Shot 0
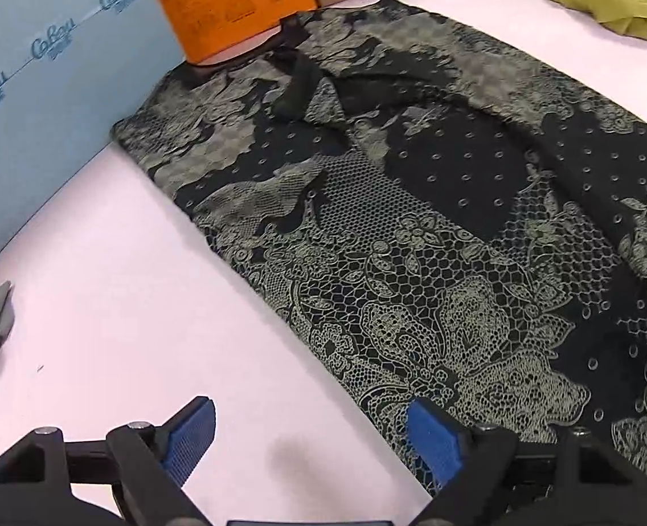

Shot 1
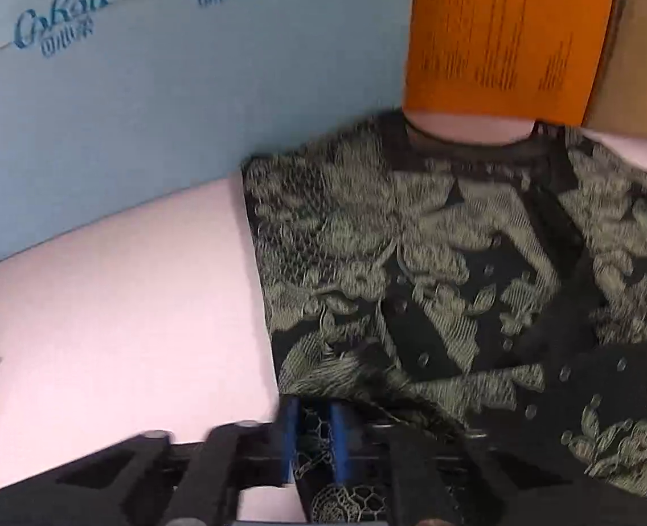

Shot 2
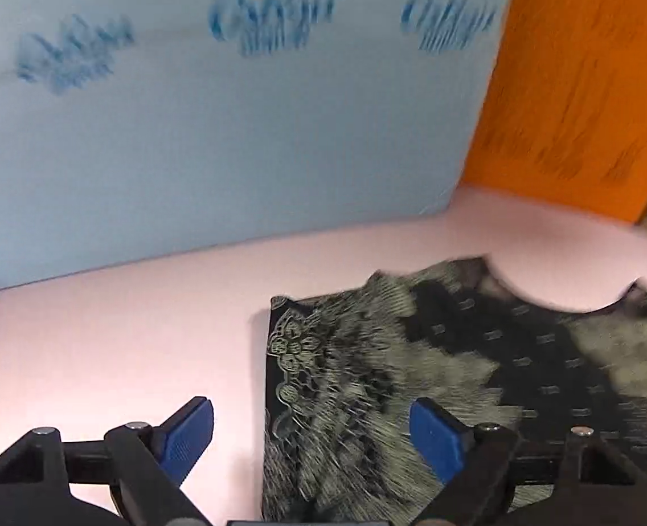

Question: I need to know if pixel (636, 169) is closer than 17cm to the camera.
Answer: no

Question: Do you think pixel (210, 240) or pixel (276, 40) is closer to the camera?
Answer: pixel (276, 40)

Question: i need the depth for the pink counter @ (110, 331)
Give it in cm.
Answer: 21.5cm

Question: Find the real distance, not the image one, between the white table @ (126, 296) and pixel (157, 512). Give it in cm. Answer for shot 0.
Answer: 23.4cm

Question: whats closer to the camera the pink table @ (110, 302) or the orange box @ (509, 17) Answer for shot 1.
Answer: the pink table

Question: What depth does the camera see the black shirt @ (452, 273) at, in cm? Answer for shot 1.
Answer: 22.8cm

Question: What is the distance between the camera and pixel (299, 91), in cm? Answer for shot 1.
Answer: 25.1cm

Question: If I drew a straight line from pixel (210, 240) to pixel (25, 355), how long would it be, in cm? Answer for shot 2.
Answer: 13.3cm

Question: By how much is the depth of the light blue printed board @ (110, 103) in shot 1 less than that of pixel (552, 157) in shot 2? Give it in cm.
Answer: 7.1cm

